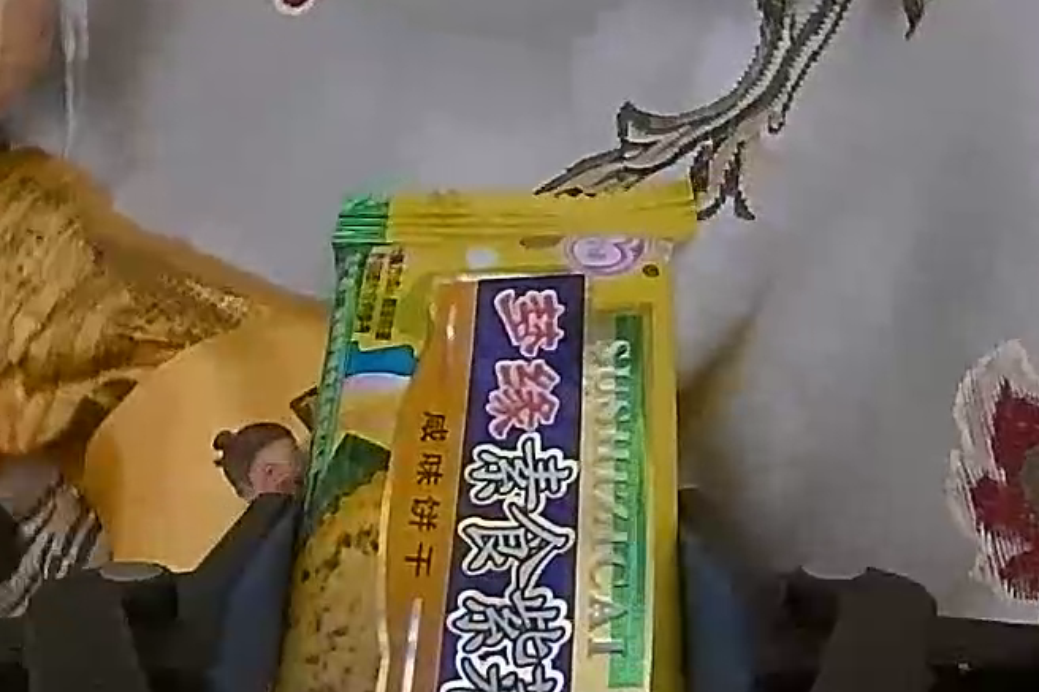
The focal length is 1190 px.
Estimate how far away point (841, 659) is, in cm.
8.0
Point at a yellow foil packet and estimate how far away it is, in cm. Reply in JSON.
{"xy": [482, 624], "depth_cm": 12.1}
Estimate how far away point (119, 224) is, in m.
0.208
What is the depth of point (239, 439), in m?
0.169
